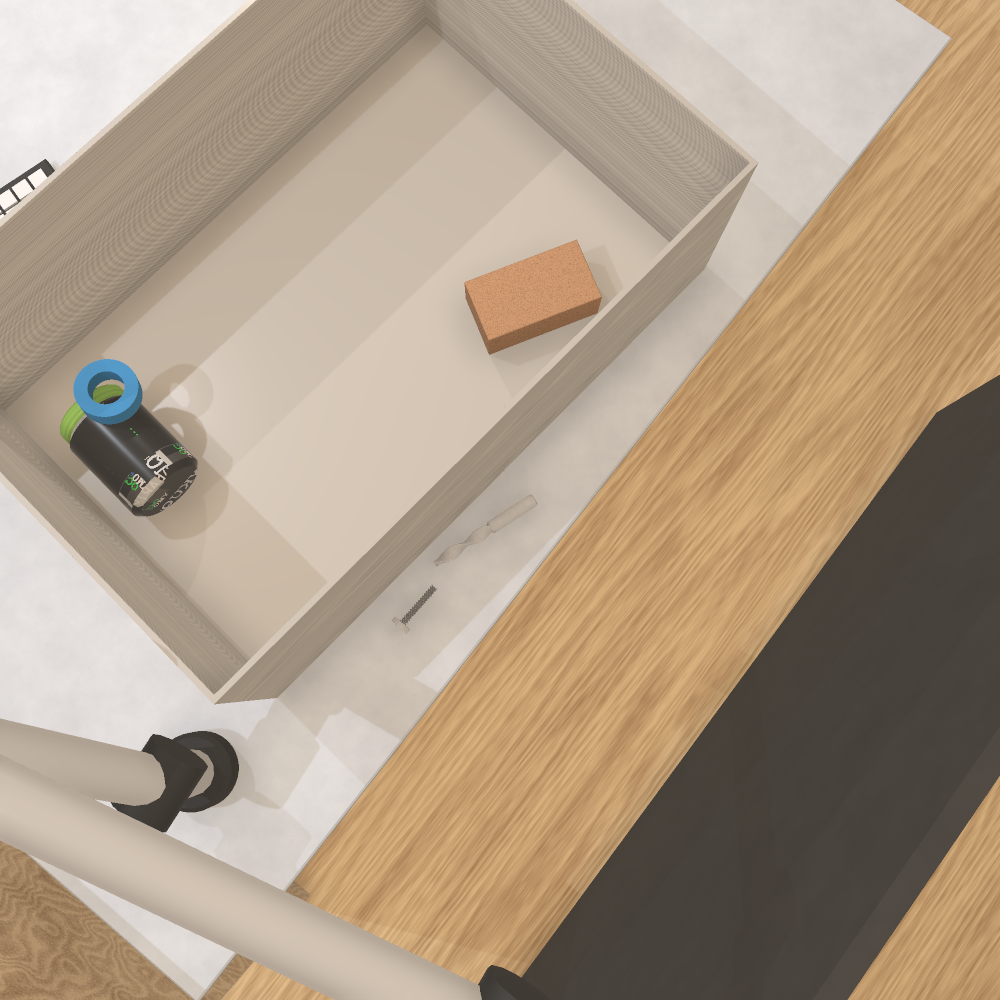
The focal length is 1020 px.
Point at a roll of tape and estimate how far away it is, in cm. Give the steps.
Location: (115, 408)
Edges: (90, 364), (126, 419)
Apparent span = sqrt((126 - 90)^2 + (419 - 364)^2) = 66 px
Physical span: about 6.0 cm
Depth = focal length * physical span / apparent span = 1020 * 6.0 / 66 = 92.7 cm
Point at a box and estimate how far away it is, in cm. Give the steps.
Location: (532, 297)
Edges: (474, 319), (591, 274)
Apparent span = sqrt((591 - 474)^2 + (319 - 274)^2) = 125 px
Physical span: about 12.1 cm
Depth = focal length * physical span / apparent span = 1020 * 12.1 / 125 = 98.7 cm
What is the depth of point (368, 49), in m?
1.034
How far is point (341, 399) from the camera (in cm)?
101.5
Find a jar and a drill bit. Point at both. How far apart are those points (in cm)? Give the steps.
Jar: at (131, 455), depth: about 92.6 cm
Drill bit: at (489, 528), depth: about 98.5 cm
Difference in the image plane: about 33.1 cm
Depth difference = 98.5 - 92.6 = 5.9 cm
Straight-line distance = sqrt(difference in the image plane^2 + depth difference^2) = sqrt(33.1^2 + 5.9^2) = 33.6 cm
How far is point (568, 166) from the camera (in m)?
1.057
